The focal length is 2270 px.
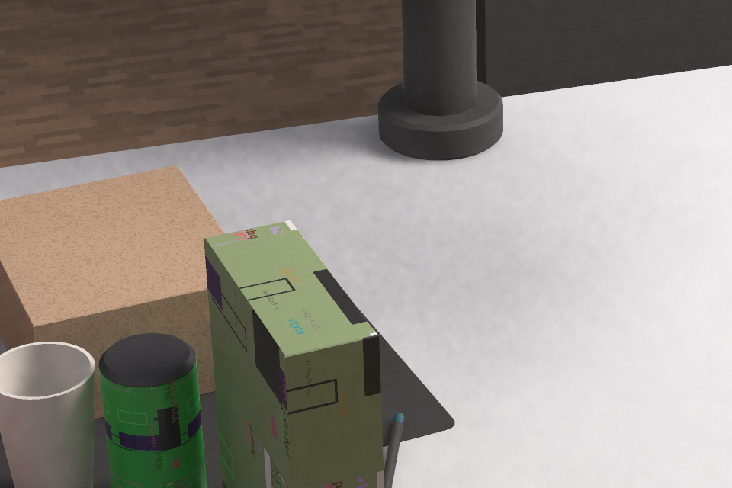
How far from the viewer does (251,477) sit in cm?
150.4

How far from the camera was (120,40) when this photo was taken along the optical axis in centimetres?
381.0

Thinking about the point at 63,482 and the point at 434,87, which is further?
the point at 434,87

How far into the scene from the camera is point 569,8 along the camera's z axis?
9.287 feet

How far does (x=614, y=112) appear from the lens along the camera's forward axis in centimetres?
212.8

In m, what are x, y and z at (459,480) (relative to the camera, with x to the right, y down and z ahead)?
(0.066, 0.168, 1.612)

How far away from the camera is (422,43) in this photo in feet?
6.64

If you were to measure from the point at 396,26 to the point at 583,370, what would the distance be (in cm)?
214.3

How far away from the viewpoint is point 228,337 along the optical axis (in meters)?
1.49

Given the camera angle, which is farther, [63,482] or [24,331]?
[24,331]

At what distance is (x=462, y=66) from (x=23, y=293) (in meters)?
0.53

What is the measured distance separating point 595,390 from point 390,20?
7.192 feet

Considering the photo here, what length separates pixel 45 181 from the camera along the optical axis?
2.04m

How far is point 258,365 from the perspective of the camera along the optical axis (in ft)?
4.68

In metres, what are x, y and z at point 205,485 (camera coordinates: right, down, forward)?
(-0.112, 0.169, 1.587)

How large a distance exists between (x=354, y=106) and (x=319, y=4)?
418 millimetres

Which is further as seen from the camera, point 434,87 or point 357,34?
point 357,34

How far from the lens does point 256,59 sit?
3.72 metres

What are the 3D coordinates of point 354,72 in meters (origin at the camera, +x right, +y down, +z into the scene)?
(-0.018, -0.277, 3.666)

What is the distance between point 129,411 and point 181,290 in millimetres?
174

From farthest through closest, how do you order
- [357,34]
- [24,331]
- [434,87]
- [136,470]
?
[357,34] > [434,87] > [24,331] > [136,470]

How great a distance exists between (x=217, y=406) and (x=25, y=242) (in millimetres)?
277

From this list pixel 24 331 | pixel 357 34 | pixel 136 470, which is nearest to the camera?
pixel 136 470
